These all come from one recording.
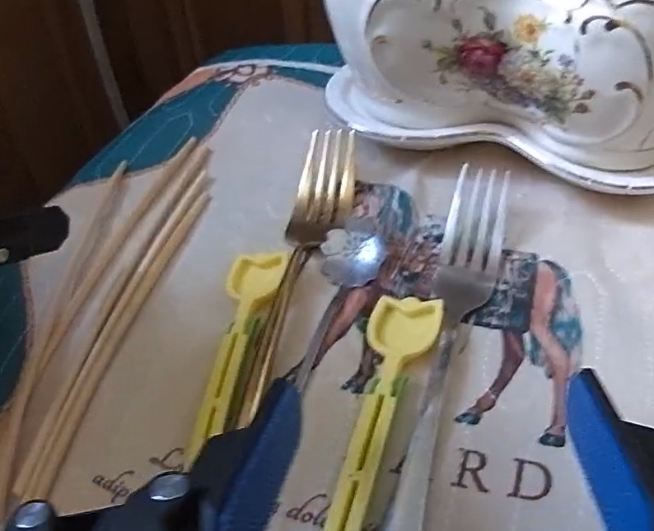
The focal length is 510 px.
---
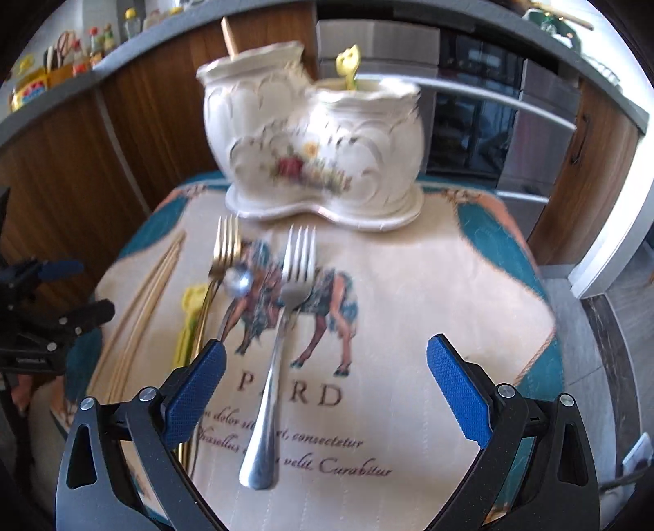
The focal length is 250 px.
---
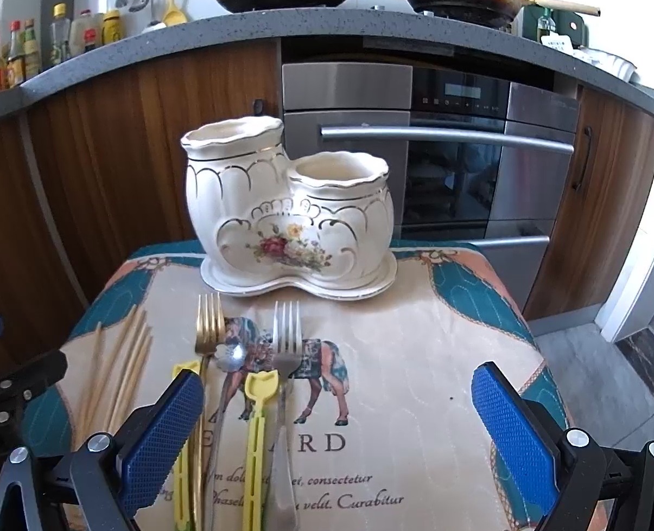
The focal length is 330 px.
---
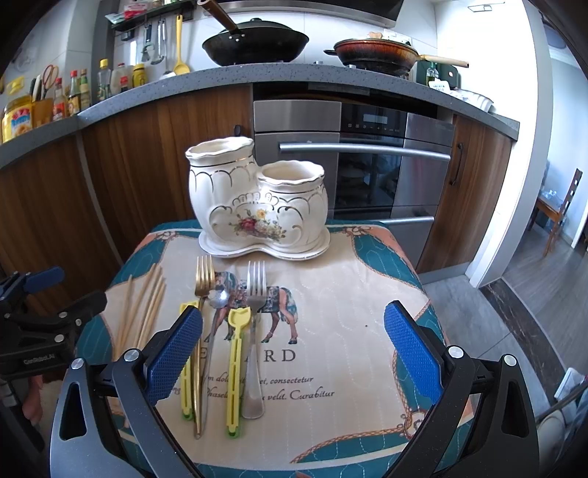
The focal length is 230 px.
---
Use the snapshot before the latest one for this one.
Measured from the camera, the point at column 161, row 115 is 43.2 cm away.
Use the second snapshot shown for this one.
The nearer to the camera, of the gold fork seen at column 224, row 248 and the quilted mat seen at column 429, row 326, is the quilted mat.
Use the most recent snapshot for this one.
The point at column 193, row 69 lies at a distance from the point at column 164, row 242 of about 88.6 cm.
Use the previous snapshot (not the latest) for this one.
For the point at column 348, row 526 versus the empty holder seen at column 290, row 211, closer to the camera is the point at column 348, row 526.
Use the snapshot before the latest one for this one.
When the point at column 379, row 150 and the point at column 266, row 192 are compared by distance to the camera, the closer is the point at column 266, row 192.
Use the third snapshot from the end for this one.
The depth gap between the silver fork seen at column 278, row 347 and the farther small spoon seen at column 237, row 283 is 2.9 cm.
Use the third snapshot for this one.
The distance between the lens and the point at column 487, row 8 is 53.1 cm.
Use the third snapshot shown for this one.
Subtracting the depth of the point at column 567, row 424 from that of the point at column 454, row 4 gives 37.9 cm.
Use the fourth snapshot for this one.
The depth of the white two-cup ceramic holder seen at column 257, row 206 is 25.2 cm.
